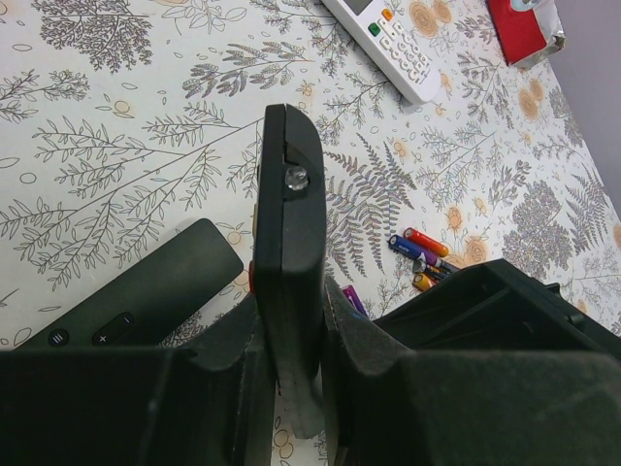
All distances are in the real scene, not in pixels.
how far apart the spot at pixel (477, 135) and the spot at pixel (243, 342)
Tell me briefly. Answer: Best guess: 38.4 cm.
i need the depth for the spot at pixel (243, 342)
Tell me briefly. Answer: The depth is 8.2 cm.
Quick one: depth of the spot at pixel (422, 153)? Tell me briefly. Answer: Maybe 33.7 cm.
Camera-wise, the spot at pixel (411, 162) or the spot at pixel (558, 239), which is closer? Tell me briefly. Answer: The spot at pixel (411, 162), I think.
